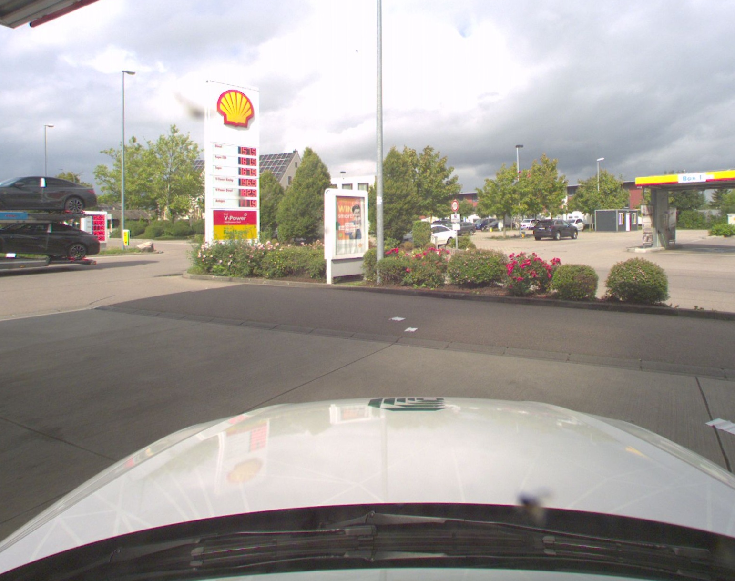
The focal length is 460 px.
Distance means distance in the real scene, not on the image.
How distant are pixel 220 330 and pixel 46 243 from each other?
14979mm

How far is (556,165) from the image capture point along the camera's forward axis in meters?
40.7

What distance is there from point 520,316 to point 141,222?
60.7 m

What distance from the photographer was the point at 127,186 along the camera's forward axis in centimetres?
6756

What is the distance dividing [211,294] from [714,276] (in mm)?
14223

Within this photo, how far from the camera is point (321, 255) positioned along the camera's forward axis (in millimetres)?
14621

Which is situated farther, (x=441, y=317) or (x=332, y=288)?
(x=332, y=288)

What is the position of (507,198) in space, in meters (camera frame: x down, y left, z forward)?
(-7.29, -11.41, 36.16)

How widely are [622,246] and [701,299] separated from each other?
1892 centimetres

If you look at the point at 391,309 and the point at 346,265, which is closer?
the point at 391,309

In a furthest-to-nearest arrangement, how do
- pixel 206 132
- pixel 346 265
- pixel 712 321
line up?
pixel 206 132 → pixel 346 265 → pixel 712 321

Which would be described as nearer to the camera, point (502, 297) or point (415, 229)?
point (502, 297)

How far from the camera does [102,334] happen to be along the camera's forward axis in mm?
7595

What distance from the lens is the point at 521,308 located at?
854cm

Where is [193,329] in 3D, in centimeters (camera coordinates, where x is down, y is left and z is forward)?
(58, 282, 799)

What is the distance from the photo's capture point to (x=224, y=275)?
50.1ft

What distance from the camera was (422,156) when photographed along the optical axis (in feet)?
105

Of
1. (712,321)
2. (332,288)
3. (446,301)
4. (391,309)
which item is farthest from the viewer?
(332,288)

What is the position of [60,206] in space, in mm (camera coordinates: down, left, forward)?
(-3294, 11901, 18642)

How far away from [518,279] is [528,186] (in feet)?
113

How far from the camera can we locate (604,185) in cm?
4816

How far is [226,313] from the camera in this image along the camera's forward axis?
897 cm

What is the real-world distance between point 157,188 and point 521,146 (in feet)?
151
